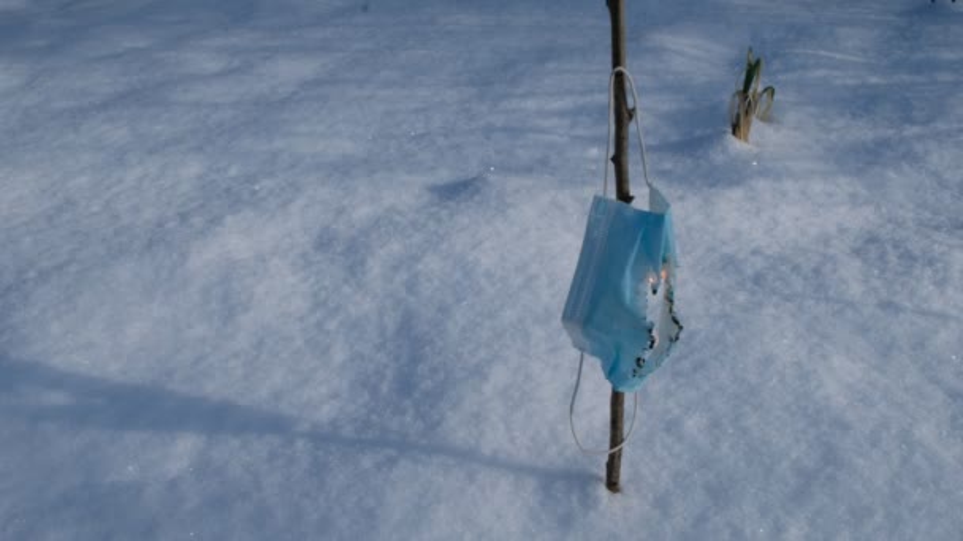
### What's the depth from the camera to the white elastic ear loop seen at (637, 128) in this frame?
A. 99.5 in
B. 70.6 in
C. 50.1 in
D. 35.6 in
D

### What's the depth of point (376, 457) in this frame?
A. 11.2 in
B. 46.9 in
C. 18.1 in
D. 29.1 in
B

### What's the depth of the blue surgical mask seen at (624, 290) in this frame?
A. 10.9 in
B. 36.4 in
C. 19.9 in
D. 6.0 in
B

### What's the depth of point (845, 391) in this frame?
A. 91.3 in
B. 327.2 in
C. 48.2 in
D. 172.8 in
C

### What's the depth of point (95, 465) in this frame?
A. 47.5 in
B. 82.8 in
A

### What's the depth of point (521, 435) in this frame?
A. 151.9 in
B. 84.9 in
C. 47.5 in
C

